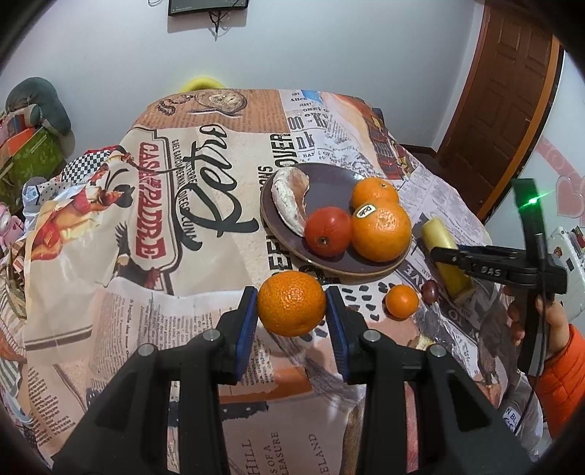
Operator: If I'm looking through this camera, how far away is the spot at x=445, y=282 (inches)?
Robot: 8.9
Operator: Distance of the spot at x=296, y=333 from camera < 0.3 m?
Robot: yes
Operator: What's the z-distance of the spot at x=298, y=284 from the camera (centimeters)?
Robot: 10.9
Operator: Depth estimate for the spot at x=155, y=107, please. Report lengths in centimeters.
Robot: 36.7
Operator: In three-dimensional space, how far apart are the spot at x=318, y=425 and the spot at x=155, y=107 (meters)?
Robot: 0.583
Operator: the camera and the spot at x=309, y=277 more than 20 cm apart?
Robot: no
